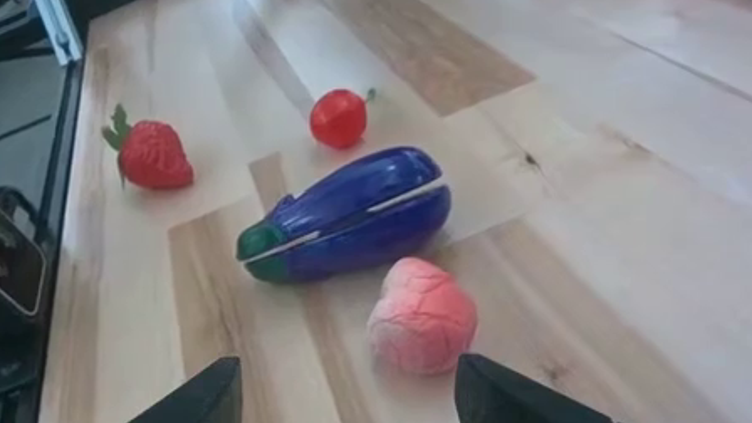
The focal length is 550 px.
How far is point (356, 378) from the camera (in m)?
0.16
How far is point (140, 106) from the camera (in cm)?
34.8
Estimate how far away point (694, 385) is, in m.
0.13
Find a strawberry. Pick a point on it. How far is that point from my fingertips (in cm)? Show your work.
Where the fingertips would meet: pixel (352, 374), depth ≈ 10.9 cm
Strawberry: pixel (153, 163), depth ≈ 25.3 cm
Forward = object depth − fingertip depth = 25.3 − 10.9 = 14.4 cm
Right of the fingertips ≈ -7.8 cm
Down from the fingertips ≈ -7.3 cm
Distance = √(forward² + right² + down²) = √(14.4² + (-7.8)² + (-7.3)²) = 17.9 cm
